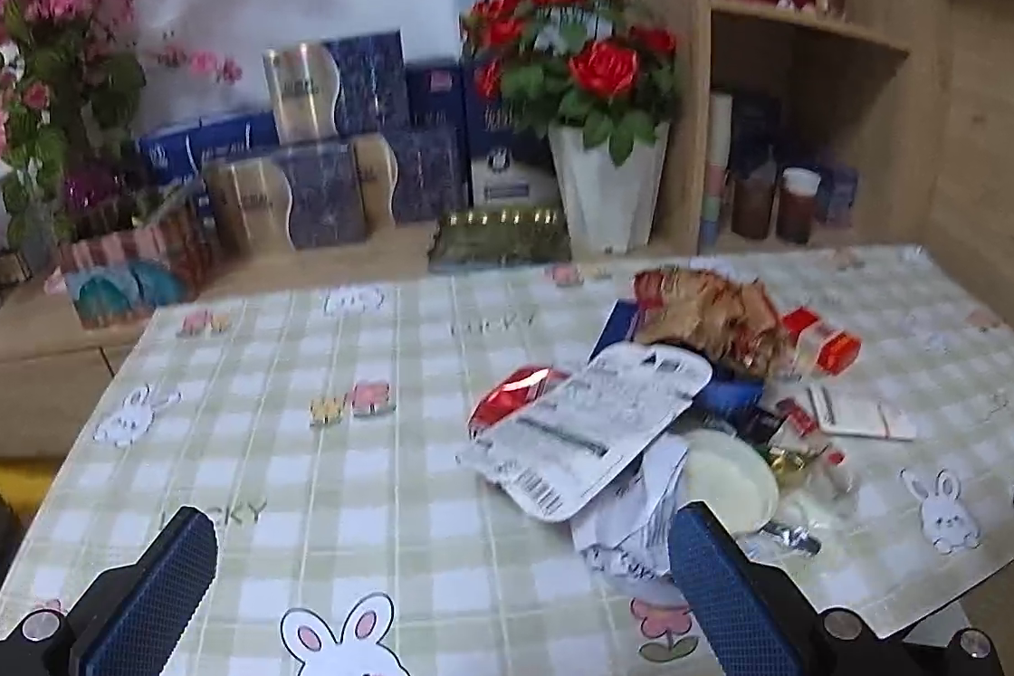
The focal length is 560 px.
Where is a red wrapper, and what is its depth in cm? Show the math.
Pixel: (523, 385)
Edge pixels: (470, 421), (553, 367)
Size in pixels = √((553 − 470)² + (421 − 367)²) = 99 px
True size ≈ 7.7 cm
Distance = focal length × true size / size in pixels = 560 × 7.7 / 99 = 43.6 cm
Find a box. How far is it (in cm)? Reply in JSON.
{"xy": [287, 197], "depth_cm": 83.9}
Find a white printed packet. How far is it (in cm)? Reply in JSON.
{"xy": [554, 455], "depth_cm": 32.8}
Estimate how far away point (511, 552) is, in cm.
35.8
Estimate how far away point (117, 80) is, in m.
0.782
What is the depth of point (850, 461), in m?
0.373
